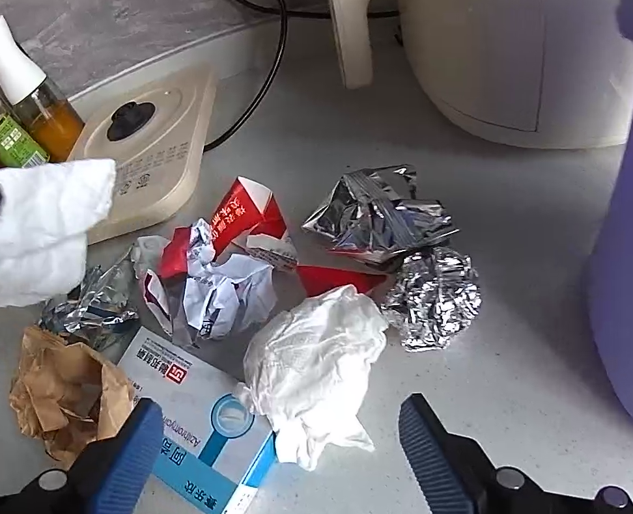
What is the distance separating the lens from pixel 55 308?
21.8 cm

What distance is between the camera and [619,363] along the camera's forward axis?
138 mm

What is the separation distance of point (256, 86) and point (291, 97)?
0.053 m

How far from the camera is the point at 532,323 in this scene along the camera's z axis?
7.31 inches

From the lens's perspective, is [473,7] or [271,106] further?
[271,106]

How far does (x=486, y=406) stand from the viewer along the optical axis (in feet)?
0.553

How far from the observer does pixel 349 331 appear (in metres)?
0.165

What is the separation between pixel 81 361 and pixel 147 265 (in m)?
0.088

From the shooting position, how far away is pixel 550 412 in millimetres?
158

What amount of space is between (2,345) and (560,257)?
0.428 m

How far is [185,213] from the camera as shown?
0.290m

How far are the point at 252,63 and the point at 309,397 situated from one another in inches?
14.48

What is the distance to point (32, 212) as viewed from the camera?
5.84 inches

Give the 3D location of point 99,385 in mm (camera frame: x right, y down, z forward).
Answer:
(-120, 70, 191)

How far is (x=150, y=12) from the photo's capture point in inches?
13.56

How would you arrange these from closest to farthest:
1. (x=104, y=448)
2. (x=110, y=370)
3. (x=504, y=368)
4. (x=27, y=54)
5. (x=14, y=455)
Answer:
(x=104, y=448), (x=110, y=370), (x=504, y=368), (x=14, y=455), (x=27, y=54)

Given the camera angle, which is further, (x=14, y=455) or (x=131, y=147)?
(x=131, y=147)

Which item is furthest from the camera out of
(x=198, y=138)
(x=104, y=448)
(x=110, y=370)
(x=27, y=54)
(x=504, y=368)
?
(x=27, y=54)

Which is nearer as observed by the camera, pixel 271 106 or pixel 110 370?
pixel 110 370

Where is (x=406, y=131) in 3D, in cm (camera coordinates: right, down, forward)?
(6.8, -9.5, 28.8)

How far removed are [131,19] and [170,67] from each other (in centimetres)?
7.6

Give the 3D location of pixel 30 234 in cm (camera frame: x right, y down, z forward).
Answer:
(-13.0, -1.3, 15.0)

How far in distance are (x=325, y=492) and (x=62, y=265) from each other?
6.64 inches
